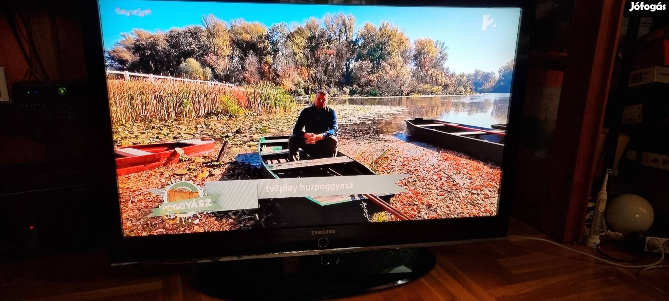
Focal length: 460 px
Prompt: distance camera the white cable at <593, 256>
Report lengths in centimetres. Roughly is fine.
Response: Roughly 132 centimeters from the viewpoint.

